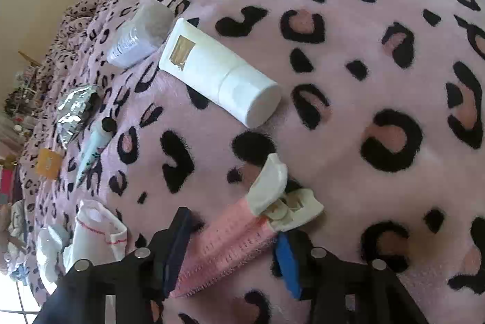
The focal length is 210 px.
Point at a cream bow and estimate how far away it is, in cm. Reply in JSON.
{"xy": [278, 193], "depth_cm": 8.6}
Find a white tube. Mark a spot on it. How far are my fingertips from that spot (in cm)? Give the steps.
Where the fingertips would meet: pixel (230, 213), depth ≈ 12.9 cm
White tube: pixel (219, 72), depth ≈ 11.2 cm
Ahead = object depth − fingertip depth = 11.2 − 12.9 = -1.7 cm
Right of the fingertips ≈ -0.6 cm
Down from the fingertips ≈ -8.2 cm
Distance = √(ahead² + right² + down²) = √((-1.7)² + (-0.6)² + (-8.2)²) = 8.4 cm
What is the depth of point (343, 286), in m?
0.053
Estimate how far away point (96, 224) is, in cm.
13.8
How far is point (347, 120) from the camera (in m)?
0.094
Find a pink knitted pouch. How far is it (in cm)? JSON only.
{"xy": [226, 245], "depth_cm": 9.9}
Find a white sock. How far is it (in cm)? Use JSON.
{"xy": [95, 231], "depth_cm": 13.4}
